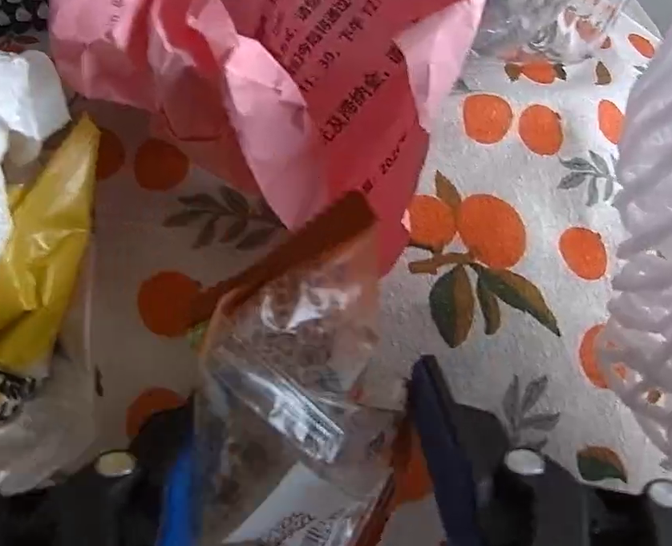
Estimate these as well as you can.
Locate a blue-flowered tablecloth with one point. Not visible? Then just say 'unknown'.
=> unknown
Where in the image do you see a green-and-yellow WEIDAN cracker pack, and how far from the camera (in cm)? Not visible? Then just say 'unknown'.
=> unknown
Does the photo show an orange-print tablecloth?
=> yes
